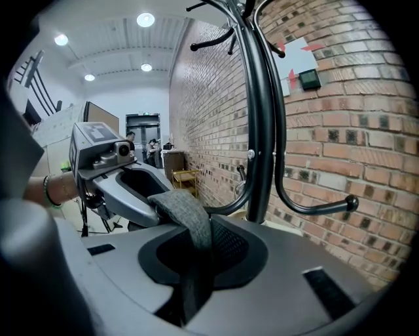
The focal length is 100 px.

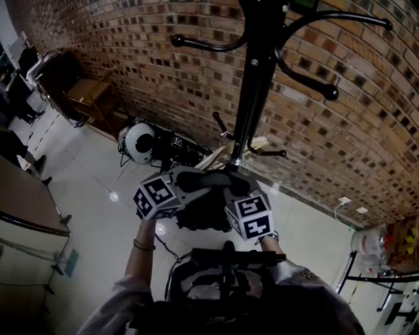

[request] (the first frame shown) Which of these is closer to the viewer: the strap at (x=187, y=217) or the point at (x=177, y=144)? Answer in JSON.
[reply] {"value": "strap at (x=187, y=217)"}
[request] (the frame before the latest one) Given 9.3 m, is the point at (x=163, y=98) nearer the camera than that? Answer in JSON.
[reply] {"value": true}
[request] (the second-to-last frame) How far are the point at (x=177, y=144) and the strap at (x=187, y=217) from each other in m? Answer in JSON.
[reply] {"value_m": 3.01}
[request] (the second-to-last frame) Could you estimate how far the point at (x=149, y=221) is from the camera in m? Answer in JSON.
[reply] {"value_m": 0.08}
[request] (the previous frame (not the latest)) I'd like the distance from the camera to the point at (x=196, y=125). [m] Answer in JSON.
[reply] {"value_m": 1.39}
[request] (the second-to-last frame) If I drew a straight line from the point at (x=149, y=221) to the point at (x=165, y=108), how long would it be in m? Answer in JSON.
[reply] {"value_m": 5.43}
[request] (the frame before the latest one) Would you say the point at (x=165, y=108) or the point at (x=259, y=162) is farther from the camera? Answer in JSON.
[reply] {"value": "point at (x=165, y=108)"}
